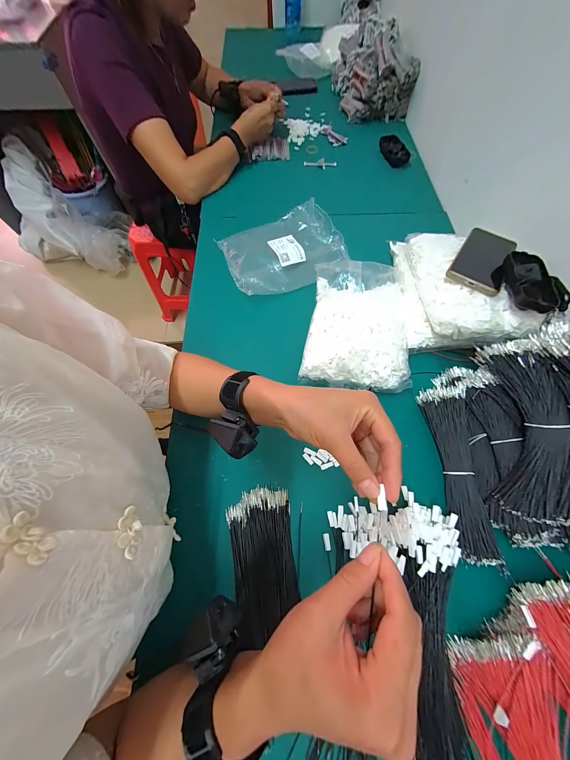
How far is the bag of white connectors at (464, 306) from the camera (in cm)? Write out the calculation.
Endpoints: (405, 315), (545, 315)
True span ~ 24.6 cm
Span in the image = 545 - 405 = 140 px
Focal length ~ 250 px
Distance = focal length * true span / span in the image = 250 * 24.6 / 140 = 43.9 cm
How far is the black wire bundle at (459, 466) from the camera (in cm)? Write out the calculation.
Endpoints: (438, 386), (480, 565)
True span ~ 27.1 cm
Span in the image = sqrt((480 - 438)**2 + (565 - 386)**2) = 184 px
Distance = focal length * true span / span in the image = 250 * 27.1 / 184 = 36.8 cm
